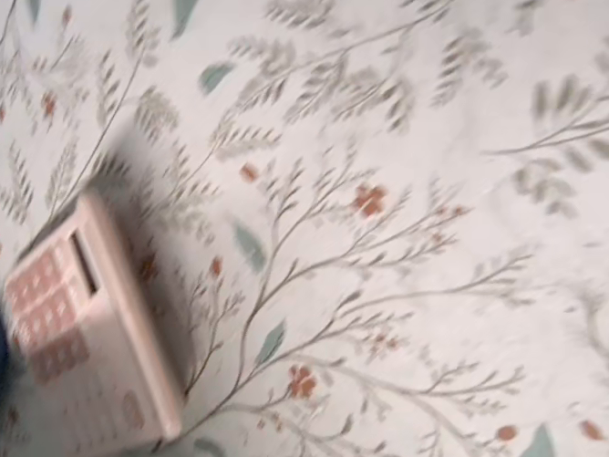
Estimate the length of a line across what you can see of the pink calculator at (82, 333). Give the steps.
Real size ≈ 12.2 cm
Edge pixels: (44, 235), (128, 448)
Size in pixels = √((128 − 44)² + (448 − 235)²) = 229 px
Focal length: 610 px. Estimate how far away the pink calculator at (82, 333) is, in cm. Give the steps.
Depth = focal length × real size / size in pixels = 610 × 12.2 / 229 = 32.5 cm
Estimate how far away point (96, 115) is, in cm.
35.9
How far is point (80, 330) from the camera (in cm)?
34.4
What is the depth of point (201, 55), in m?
0.315
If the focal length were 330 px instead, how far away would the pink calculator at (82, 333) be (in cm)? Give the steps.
Depth = focal length × real size / size in pixels = 330 × 12.2 / 229 = 17.6 cm
